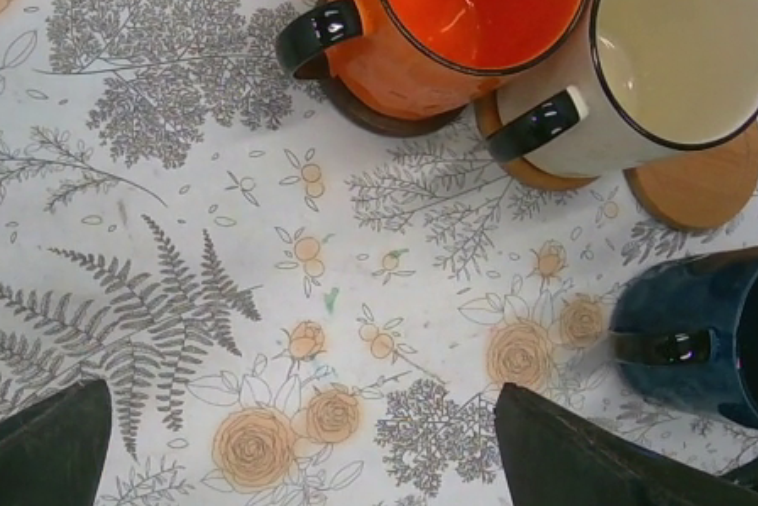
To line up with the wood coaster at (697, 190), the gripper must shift right.
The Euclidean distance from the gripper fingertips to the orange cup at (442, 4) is 9.7 inches.
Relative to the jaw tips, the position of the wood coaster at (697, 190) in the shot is higher.
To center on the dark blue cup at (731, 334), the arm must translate right.
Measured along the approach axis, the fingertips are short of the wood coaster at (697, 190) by 8.3 inches.
